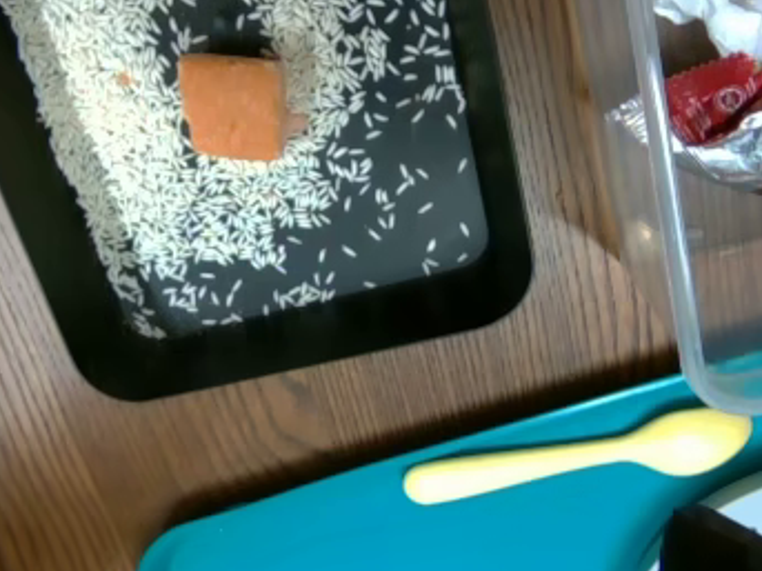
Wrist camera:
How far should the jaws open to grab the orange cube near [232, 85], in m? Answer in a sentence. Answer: In reality, the orange cube near [232, 85] is 0.038 m wide.
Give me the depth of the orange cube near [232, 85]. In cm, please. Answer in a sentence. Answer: The range from the camera to the orange cube near [232, 85] is 26.4 cm.
